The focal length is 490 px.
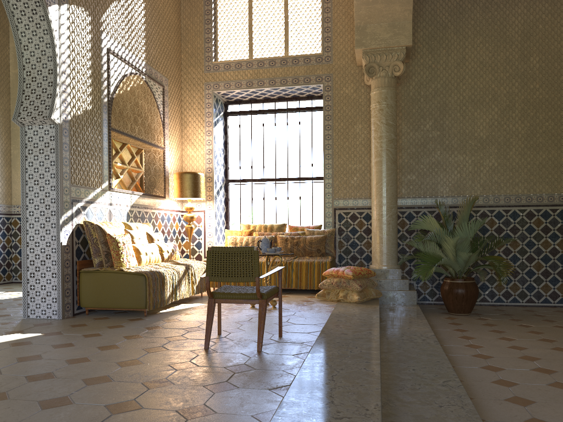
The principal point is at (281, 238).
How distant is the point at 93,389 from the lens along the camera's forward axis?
426 centimetres

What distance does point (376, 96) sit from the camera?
35.4 ft

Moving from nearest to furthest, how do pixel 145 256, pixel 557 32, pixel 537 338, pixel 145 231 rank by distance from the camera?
pixel 537 338 → pixel 145 256 → pixel 145 231 → pixel 557 32

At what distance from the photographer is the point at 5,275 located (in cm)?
1338

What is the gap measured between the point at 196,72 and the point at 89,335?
8.17m

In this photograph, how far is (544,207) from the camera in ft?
35.9

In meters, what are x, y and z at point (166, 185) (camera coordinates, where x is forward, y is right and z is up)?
(11.68, -2.75, 1.27)

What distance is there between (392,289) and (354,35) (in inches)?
242

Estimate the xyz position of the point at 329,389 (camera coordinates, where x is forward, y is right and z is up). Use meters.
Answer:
(4.22, 0.42, -1.32)

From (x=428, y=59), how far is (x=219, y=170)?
5812 mm

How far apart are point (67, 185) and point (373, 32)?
7057 mm

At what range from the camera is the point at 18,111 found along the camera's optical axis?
25.2 ft

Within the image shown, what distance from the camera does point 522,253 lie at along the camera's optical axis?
435 inches

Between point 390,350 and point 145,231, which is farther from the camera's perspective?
point 145,231

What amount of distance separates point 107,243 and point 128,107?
3.18 m

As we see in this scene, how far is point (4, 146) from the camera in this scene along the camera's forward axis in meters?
13.3

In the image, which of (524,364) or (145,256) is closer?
(524,364)

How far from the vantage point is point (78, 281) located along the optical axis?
8108 millimetres

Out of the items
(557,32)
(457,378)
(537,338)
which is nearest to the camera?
(457,378)

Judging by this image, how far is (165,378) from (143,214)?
6.49 metres

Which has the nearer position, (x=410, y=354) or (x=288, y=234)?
(x=410, y=354)

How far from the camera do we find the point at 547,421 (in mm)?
4418

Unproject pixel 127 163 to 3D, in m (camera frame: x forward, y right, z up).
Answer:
(10.32, -3.27, 1.59)
